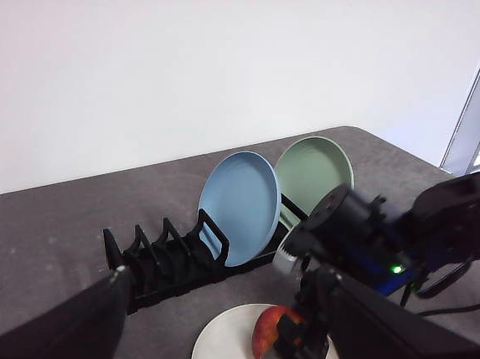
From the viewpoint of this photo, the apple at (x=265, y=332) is 0.482 metres away.
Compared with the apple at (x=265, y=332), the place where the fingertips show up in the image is higher.
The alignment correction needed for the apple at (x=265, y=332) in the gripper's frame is 0.052 metres right and 0.253 metres down.
